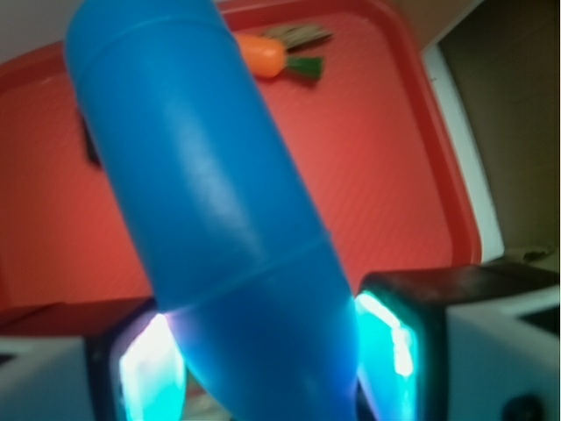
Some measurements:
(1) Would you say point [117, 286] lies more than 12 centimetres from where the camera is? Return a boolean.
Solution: true
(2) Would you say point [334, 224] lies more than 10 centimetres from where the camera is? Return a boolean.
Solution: true
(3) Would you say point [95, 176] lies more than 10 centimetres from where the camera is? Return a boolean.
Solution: true
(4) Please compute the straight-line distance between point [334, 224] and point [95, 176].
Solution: approx. 20.5 centimetres
